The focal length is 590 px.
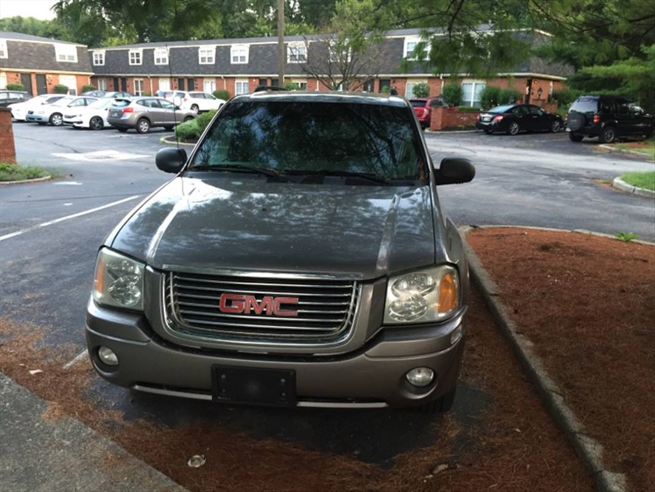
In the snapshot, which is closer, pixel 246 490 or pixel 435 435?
pixel 246 490

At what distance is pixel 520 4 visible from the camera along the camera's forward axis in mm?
6156

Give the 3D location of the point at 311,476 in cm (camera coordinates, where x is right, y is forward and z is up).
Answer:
(-8, 288, -114)

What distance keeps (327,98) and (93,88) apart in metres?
55.7

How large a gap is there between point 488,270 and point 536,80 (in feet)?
113

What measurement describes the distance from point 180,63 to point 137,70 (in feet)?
16.9

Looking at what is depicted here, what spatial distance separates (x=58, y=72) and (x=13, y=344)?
55.5 m

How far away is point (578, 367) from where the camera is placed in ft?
12.6

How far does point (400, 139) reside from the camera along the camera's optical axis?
4.21m

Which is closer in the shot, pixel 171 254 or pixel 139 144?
pixel 171 254

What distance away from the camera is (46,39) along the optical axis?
54.1 metres

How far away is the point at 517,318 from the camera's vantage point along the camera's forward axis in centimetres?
466

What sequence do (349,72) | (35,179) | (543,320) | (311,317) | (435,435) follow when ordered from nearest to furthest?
(311,317), (435,435), (543,320), (35,179), (349,72)

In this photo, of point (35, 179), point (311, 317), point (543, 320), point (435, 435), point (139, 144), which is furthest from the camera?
point (139, 144)

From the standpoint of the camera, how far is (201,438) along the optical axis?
3209mm

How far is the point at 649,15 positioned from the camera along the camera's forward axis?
16.9 ft

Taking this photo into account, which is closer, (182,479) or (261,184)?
(182,479)

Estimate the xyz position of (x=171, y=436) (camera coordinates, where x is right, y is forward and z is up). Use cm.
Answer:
(-86, 320, -104)

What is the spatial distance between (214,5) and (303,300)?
157 inches

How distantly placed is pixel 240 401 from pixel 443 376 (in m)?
0.97

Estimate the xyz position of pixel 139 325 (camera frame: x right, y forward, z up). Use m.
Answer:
(-0.90, 2.79, -0.38)

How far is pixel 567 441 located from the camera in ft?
10.4

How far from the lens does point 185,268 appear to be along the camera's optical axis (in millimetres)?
2740
